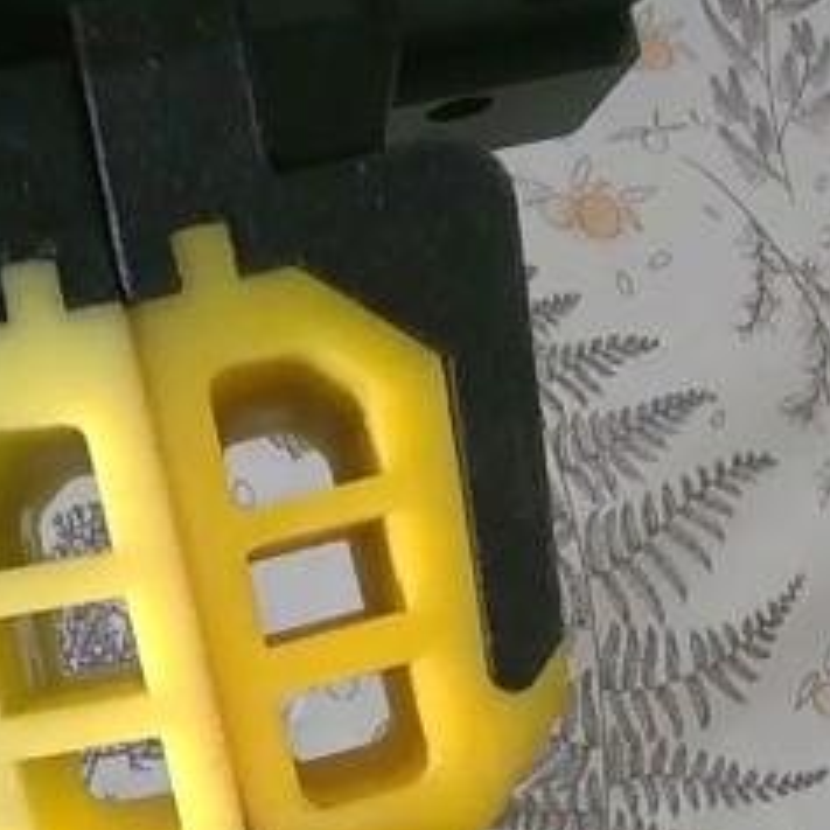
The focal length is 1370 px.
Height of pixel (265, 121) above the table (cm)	18.8
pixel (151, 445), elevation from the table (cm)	17.6
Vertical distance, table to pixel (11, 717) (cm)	16.2
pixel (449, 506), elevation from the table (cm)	17.3
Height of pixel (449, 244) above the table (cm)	18.5
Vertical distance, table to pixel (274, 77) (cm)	19.0
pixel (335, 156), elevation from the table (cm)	18.7
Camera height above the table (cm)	25.7
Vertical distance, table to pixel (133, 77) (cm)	19.0
